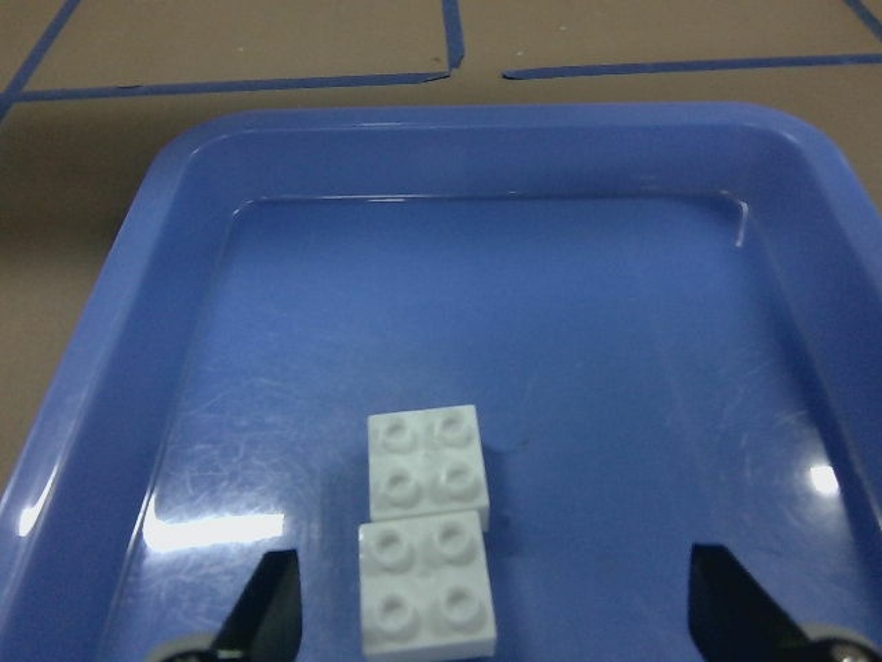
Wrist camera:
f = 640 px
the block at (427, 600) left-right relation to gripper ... left
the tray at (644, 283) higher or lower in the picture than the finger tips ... higher
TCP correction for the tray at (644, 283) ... right by 6.5 centimetres, then up by 6.9 centimetres
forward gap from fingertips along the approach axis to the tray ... 9.2 centimetres
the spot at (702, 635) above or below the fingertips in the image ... below
